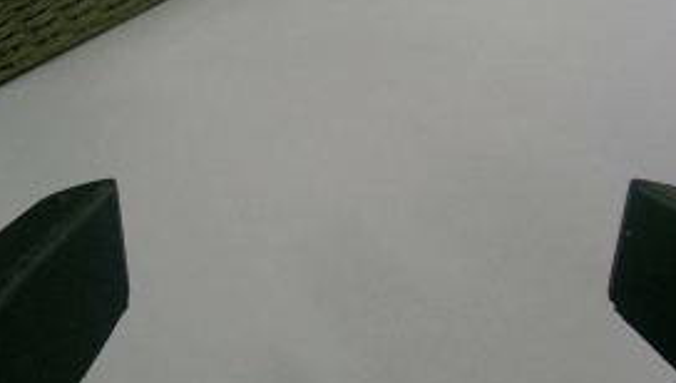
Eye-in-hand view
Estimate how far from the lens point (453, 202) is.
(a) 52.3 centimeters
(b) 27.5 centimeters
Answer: (b) 27.5 centimeters
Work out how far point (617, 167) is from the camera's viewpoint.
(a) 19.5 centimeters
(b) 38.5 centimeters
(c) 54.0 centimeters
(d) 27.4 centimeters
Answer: (d) 27.4 centimeters
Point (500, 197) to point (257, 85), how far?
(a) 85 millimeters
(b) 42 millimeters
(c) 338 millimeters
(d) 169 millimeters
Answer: (d) 169 millimeters
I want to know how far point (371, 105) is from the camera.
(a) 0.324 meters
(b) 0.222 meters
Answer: (a) 0.324 meters
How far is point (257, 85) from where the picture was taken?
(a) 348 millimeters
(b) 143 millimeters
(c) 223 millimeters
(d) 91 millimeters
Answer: (a) 348 millimeters
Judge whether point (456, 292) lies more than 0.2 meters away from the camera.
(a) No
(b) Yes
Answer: (b) Yes
